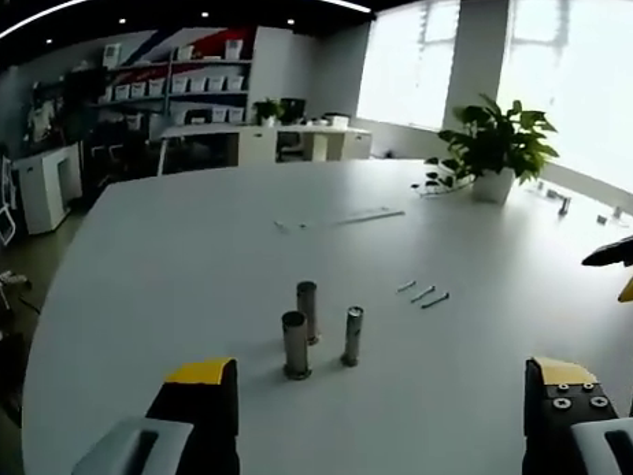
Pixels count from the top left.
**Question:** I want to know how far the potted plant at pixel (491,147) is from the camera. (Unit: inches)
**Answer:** 29.7 in

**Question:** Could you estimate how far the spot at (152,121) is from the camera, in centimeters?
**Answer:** 402.5 cm

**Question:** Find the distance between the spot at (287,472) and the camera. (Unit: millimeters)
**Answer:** 157 mm

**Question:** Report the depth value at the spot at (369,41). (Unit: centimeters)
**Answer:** 380.9 cm

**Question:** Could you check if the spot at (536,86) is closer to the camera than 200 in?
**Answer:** Yes

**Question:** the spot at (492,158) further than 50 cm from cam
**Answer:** Yes

